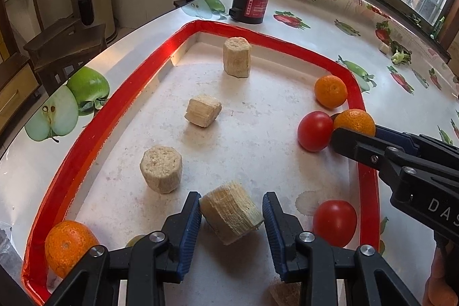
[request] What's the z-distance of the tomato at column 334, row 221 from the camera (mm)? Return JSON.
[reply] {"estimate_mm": 111}
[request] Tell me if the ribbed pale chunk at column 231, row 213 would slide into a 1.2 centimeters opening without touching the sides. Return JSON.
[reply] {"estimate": false}
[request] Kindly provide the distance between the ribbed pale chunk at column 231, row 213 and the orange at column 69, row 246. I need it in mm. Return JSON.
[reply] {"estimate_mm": 91}
